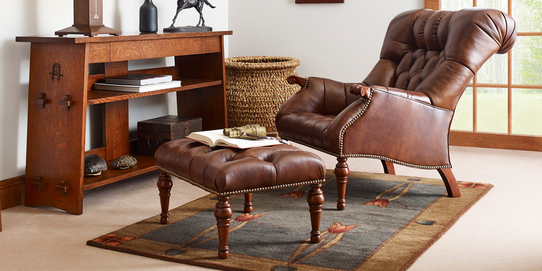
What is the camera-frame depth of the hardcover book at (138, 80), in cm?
303.9
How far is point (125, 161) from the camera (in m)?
2.980
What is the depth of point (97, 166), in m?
2.781
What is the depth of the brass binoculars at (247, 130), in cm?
236.7
